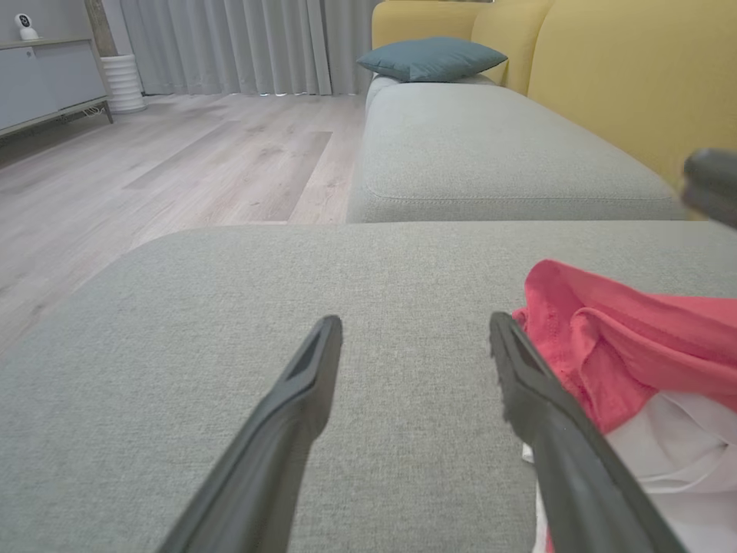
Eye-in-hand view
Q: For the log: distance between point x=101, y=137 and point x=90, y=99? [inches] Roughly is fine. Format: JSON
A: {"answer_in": 14}
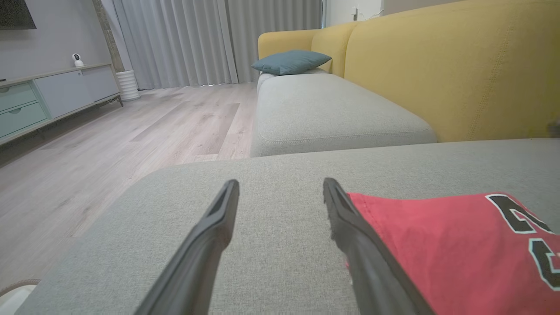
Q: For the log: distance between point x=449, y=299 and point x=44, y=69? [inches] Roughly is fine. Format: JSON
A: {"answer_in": 125}
